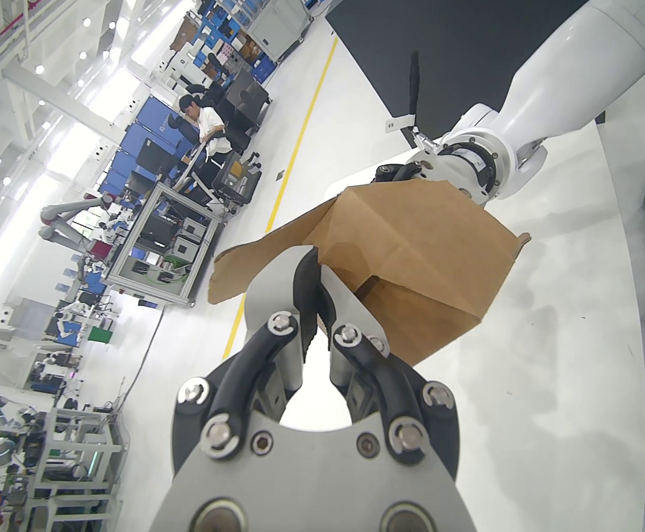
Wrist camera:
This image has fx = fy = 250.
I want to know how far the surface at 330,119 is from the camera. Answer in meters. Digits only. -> 2.47
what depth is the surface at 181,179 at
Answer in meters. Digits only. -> 2.74
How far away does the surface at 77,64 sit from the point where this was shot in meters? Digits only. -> 5.51
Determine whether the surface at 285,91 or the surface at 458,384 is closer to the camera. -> surface at 458,384
